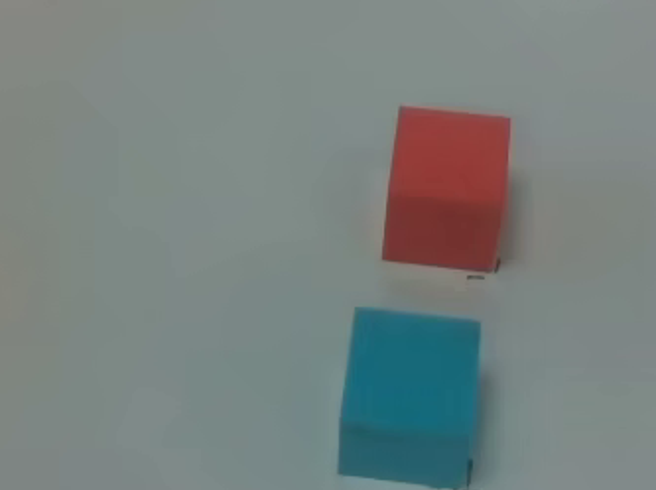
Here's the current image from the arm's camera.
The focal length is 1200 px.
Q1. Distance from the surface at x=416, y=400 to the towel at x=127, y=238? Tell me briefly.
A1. I can't spot any towel.

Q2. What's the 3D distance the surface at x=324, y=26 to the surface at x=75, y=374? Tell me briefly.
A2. My estimate is 0.194 metres.

